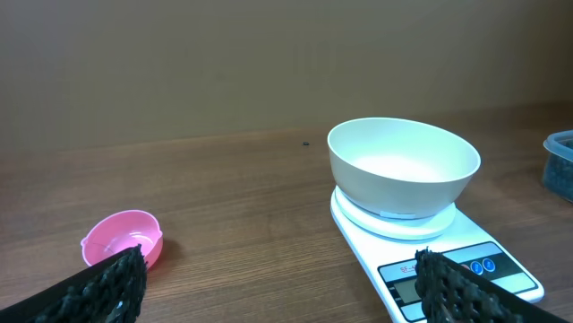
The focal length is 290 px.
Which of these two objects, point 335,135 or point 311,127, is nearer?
point 335,135

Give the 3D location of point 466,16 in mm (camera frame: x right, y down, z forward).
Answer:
(389, -316, 623)

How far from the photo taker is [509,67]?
2.349 feet

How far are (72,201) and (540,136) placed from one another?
0.873 m

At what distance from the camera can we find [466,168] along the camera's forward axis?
32.8 centimetres

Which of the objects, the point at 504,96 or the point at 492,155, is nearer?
the point at 492,155

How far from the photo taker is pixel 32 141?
53.7 centimetres

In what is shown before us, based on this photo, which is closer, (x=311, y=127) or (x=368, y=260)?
(x=368, y=260)

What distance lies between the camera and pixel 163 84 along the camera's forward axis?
0.546 metres

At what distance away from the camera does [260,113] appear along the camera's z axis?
618 millimetres

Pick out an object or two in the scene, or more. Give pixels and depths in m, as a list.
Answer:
- plain brown wall (180, 62): 0.535 m

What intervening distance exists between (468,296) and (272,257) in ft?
0.882

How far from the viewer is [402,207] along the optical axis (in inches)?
11.51

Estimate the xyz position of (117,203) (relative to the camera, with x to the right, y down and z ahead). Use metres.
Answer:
(-0.240, 0.058, 0.409)

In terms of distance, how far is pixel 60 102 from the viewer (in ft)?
1.697

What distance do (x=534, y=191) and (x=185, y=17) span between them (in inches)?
24.75

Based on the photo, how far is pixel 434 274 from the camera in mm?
89

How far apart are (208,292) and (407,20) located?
62.0 cm
